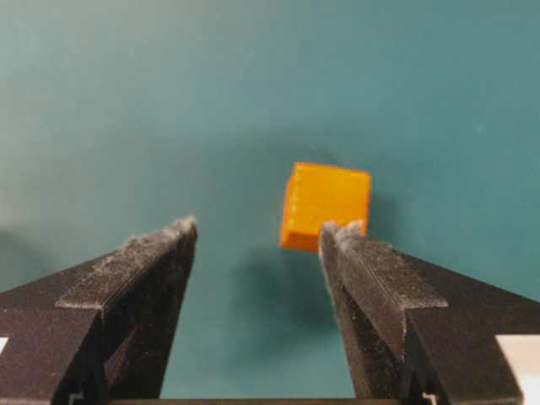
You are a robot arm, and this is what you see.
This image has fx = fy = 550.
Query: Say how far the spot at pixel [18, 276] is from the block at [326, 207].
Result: ~0.111 m
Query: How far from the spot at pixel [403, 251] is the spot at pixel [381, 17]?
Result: ~0.104 m
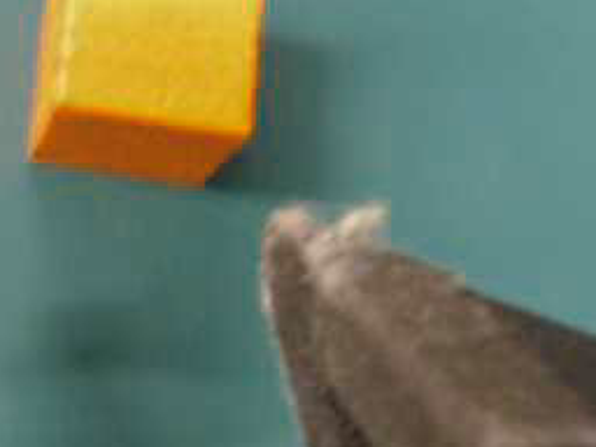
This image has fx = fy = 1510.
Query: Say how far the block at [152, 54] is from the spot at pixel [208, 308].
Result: ~0.043 m
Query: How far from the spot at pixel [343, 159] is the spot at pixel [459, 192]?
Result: ~0.019 m
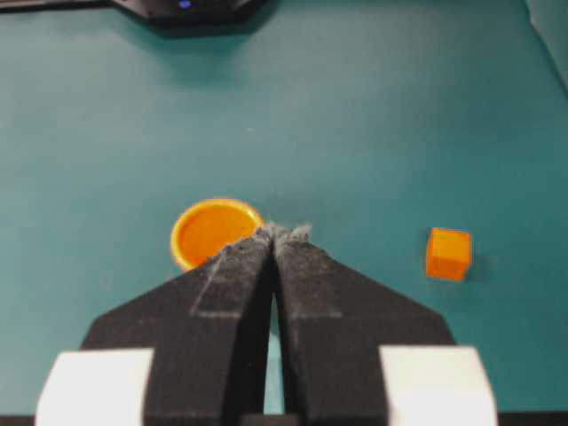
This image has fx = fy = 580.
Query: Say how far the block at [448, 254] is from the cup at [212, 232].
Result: ~0.166 m
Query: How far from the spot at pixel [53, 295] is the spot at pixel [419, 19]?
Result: ~0.449 m
